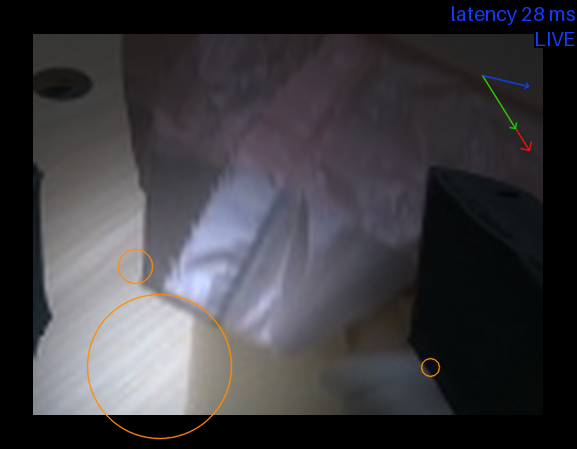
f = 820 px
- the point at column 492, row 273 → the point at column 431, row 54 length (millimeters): 87
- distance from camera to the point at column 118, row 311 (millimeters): 467
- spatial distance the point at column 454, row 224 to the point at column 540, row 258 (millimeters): 15
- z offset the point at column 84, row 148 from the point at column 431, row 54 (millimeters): 408
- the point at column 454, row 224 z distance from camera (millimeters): 99
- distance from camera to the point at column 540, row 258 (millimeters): 85
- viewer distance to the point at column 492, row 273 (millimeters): 90
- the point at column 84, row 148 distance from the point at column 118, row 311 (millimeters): 158
